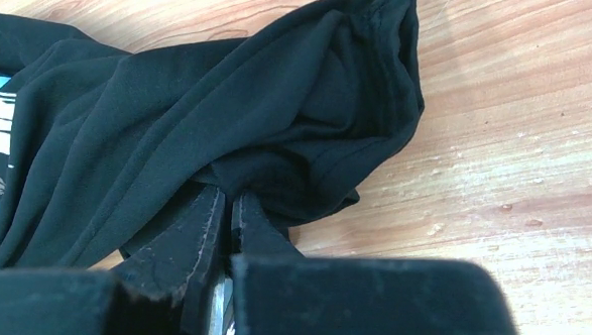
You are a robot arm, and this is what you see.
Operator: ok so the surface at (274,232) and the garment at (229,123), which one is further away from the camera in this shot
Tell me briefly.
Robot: Probably the garment at (229,123).
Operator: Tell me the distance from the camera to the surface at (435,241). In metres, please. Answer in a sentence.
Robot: The surface at (435,241) sits about 0.200 m away.
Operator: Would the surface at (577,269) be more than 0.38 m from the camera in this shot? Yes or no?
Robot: No.
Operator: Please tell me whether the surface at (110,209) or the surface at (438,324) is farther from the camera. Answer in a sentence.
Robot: I'd go with the surface at (110,209).
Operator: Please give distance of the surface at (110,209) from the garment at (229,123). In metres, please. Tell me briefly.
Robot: roughly 0.070 m
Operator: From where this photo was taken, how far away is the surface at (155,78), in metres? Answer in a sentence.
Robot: That's 0.175 m.
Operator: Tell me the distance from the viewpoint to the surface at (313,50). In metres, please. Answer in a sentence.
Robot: It's 0.157 m away.
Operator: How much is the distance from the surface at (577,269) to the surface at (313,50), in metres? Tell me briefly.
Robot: approx 0.135 m
